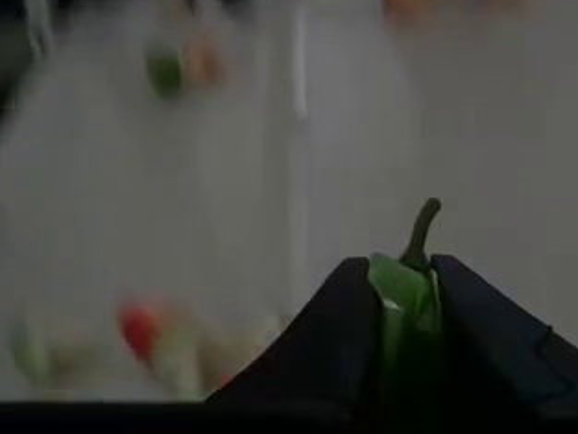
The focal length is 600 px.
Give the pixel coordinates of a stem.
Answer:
(425, 228)

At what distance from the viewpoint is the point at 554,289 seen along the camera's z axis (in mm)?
250

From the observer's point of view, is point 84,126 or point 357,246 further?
point 84,126

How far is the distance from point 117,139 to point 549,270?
278 mm

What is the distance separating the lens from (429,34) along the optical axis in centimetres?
40.8

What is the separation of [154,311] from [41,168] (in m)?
0.178

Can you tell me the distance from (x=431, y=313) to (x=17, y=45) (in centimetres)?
55.5

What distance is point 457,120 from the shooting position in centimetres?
33.9

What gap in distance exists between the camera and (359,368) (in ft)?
0.220

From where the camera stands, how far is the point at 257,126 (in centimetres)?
37.6

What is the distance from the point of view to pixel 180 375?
0.248 meters

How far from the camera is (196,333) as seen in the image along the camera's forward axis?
0.252m

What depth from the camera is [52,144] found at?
412 millimetres

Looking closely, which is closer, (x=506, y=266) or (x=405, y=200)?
(x=506, y=266)

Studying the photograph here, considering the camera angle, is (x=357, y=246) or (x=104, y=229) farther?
(x=104, y=229)

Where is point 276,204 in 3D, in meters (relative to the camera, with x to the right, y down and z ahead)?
(-0.006, -0.007, 0.326)

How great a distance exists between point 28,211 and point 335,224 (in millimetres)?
188

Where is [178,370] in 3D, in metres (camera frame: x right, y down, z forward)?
(-0.043, 0.061, 0.248)
